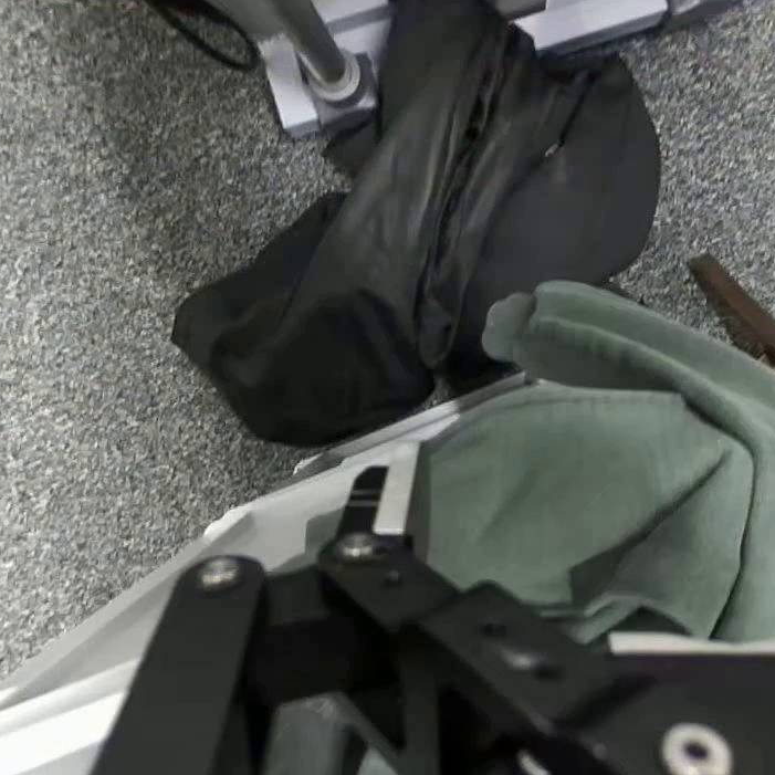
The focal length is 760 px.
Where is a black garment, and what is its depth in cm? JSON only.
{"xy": [452, 234], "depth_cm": 80.6}
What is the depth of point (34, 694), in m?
0.347
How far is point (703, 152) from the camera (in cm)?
98.1
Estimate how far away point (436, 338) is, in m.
0.820
